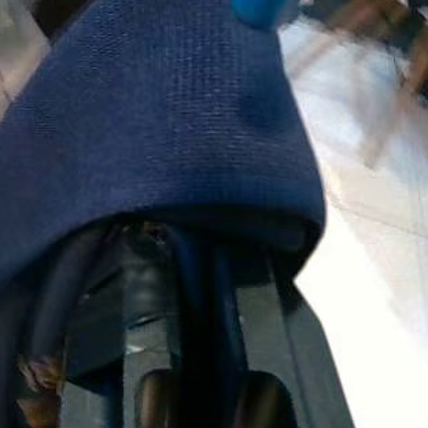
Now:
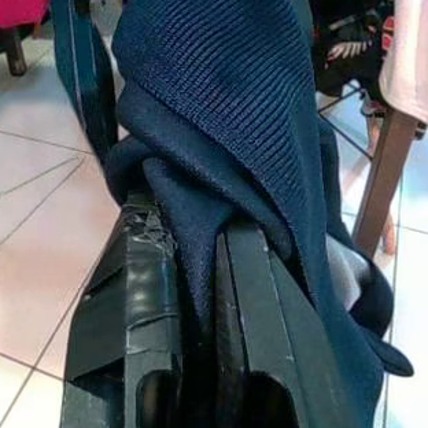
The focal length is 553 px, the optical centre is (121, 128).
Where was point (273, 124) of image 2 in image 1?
moved
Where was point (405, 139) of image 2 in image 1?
hidden
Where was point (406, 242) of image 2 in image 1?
hidden
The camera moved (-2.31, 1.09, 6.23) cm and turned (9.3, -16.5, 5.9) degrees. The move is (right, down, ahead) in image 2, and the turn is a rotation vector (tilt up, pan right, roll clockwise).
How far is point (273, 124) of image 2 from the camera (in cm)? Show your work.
In image 1: it moved, so can't triangulate
Depth ≈ 8.6 cm
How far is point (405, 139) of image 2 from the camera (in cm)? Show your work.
In image 1: hidden, so can't triangulate
Depth ≈ 80.3 cm
